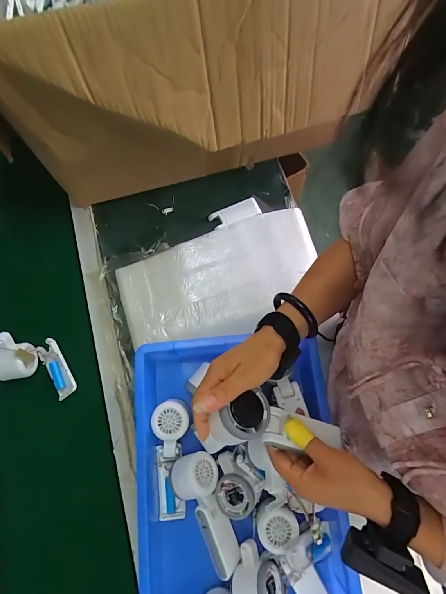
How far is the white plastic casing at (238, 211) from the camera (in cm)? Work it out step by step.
Endpoints: (209, 221), (257, 202)
True size ≈ 10.6 cm
Size in the image = sqrt((257 - 209)^2 + (221 - 202)^2) = 52 px
Focal length ≈ 310 px
Distance = focal length * true size / size in the image = 310 * 10.6 / 52 = 63.2 cm
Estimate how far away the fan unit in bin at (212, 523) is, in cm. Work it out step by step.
Endpoints: (188, 454), (223, 580)
True size ≈ 19.1 cm
Size in the image = sqrt((223 - 188)^2 + (580 - 454)^2) = 131 px
Distance = focal length * true size / size in the image = 310 * 19.1 / 131 = 45.2 cm
